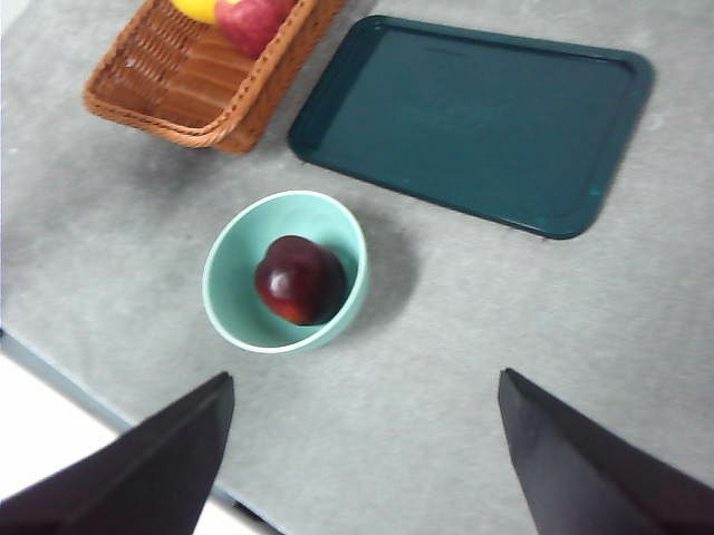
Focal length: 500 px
The jaws are nearer to one of the dark flat tray located at (480, 117) and the plum located at (299, 280), namely the plum.
